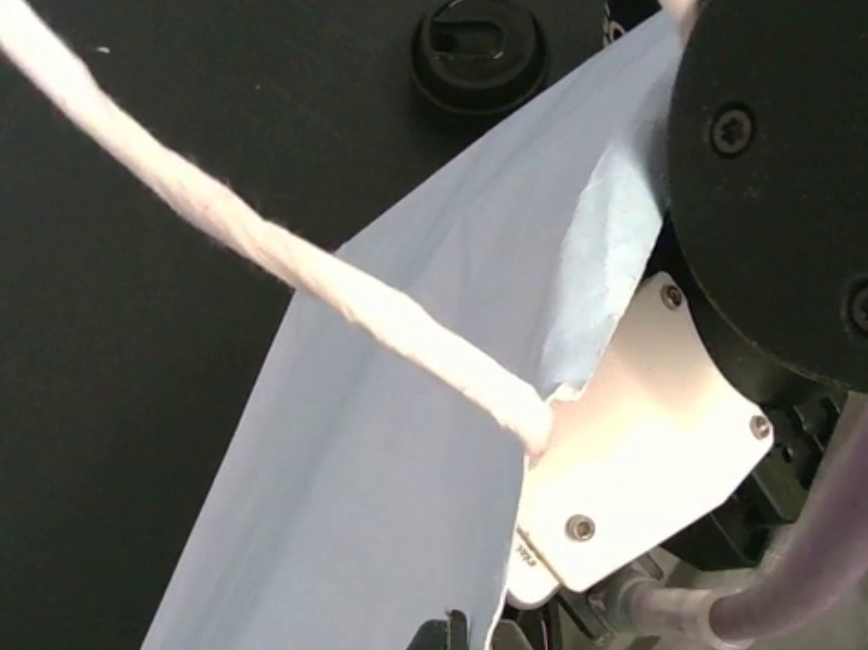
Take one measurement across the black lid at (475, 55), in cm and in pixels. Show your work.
True size ~ 8.2 cm
Opposite edges: (412, 55), (546, 55)
Size in pixels = 546 - 412 = 134 px
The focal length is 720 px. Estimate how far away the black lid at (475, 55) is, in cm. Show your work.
Depth = focal length * true size / size in pixels = 720 * 8.2 / 134 = 44.1 cm
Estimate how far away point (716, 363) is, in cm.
15.7
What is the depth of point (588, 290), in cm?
10.2
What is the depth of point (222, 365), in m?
0.391
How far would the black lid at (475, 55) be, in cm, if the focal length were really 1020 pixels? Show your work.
Depth = focal length * true size / size in pixels = 1020 * 8.2 / 134 = 62.4 cm
